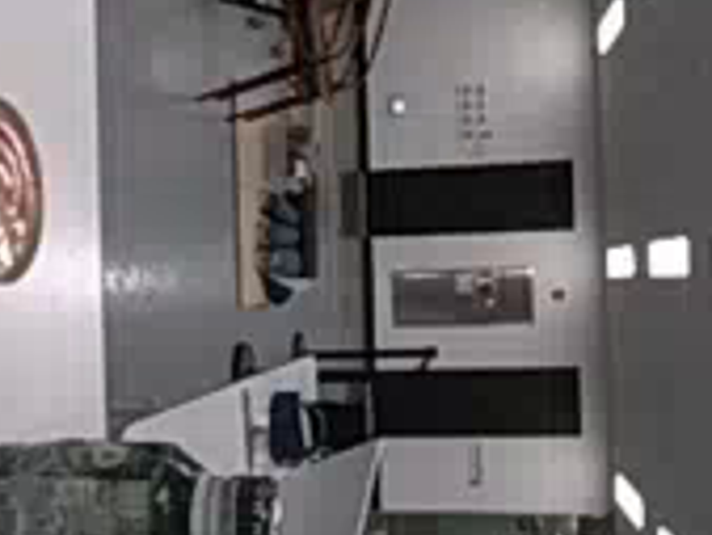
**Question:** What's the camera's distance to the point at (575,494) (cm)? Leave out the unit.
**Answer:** 864.1

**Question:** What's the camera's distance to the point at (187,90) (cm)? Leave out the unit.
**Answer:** 367.9

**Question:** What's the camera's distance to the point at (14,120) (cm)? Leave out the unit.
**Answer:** 37.7

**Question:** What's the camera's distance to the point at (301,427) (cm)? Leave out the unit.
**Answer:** 164.4

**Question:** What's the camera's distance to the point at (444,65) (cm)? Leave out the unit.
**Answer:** 855.2

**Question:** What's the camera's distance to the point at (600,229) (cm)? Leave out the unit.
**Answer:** 849.9

